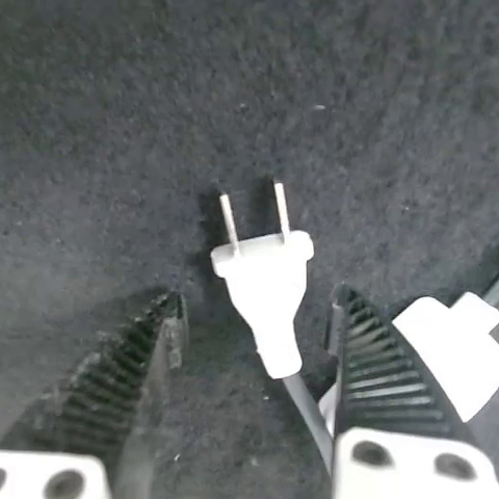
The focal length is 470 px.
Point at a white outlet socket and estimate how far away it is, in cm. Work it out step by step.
Location: (452, 348)
Edges: (432, 297), (497, 389)
Size in pixels = √((497 - 432)² + (389 - 297)²) = 113 px
Real size ≈ 3.1 cm
Distance = focal length · real size / size in pixels = 470 · 3.1 / 113 = 12.9 cm
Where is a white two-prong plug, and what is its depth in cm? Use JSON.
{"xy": [262, 282], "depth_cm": 11.8}
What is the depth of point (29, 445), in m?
0.080
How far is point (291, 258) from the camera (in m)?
0.117
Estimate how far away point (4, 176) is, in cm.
10.7
